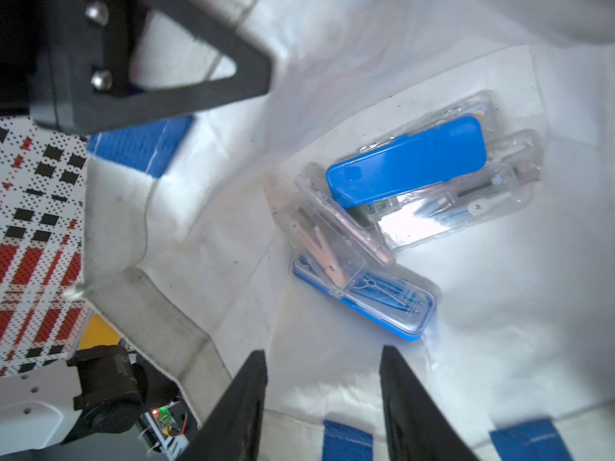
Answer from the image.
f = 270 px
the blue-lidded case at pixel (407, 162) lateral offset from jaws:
3.6 in to the right
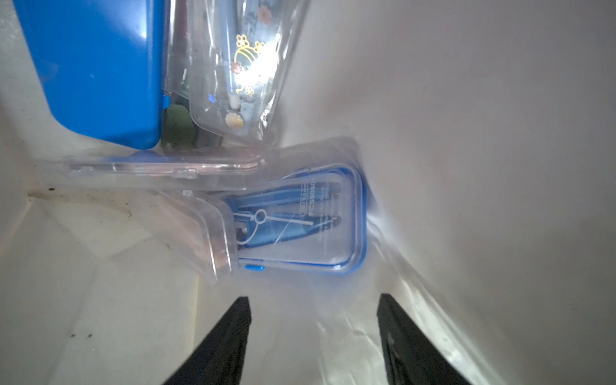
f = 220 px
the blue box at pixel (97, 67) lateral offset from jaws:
4.6 in to the left
